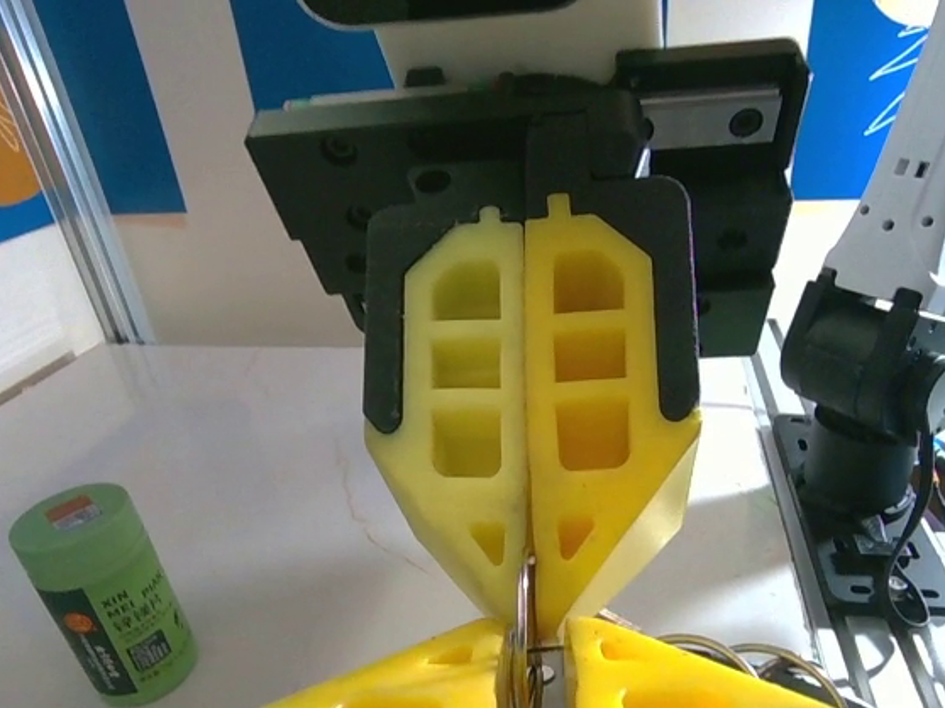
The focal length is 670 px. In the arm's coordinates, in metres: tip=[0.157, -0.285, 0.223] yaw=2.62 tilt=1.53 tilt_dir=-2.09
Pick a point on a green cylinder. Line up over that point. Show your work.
Green cylinder: at (85, 549)
Spot straight below the gripper: (535, 653)
Error right in the image: about -0.207 m
Error up in the image: about 0.160 m
Image right, in the arm's axes = (cos(yaw), sin(yaw)) = (cos(2.62), sin(2.62)) = (-0.867, 0.498)
Image up, in the arm's axes = (-sin(yaw), cos(yaw)) = (-0.498, -0.867)
Move = error right * image right + error up * image up = -0.207 * (-0.867, 0.498) + 0.160 * (-0.498, -0.867) = (0.100, -0.242) m
Goal = tip + move = (0.157, -0.285) + (0.100, -0.242) = (0.257, -0.527) m
Distance to move = sqrt(0.100^2 + (-0.242)^2) = 0.262 m
Lined up already (within 0.02 m)? 0.262 >= 0.02, so no
